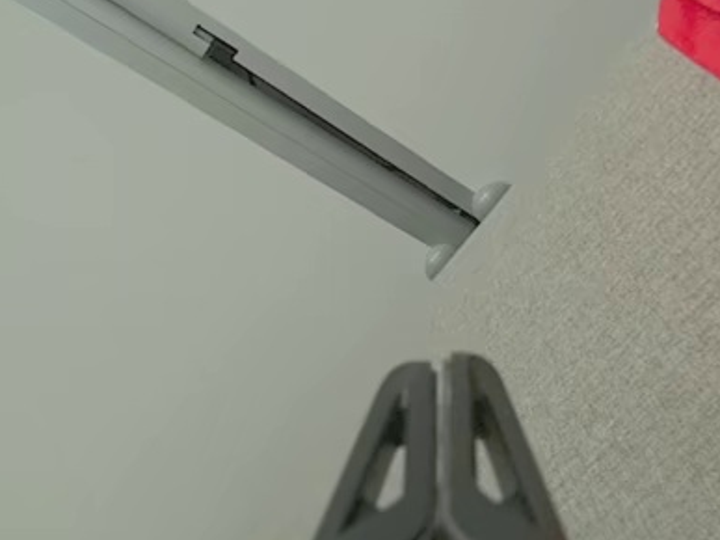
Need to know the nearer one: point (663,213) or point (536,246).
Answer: point (663,213)
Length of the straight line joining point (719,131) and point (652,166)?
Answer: 3.3 centimetres
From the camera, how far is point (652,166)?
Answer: 33.8 centimetres
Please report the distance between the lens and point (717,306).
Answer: 25.5 centimetres
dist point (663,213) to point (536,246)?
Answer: 8.5 centimetres
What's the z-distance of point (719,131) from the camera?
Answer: 30.9 centimetres
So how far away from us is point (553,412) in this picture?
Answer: 30.2 centimetres
